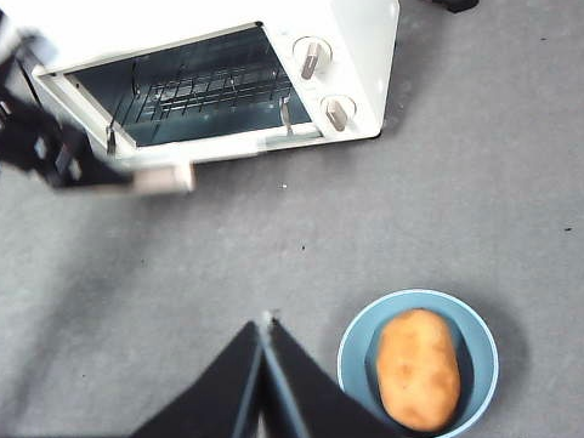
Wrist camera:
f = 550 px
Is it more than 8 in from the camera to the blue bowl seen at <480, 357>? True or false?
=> True
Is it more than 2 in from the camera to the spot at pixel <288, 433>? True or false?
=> True
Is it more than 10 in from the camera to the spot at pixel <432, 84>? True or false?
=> True
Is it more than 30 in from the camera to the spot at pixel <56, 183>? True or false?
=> False
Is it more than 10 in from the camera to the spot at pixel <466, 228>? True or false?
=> True
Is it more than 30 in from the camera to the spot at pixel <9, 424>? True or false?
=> False
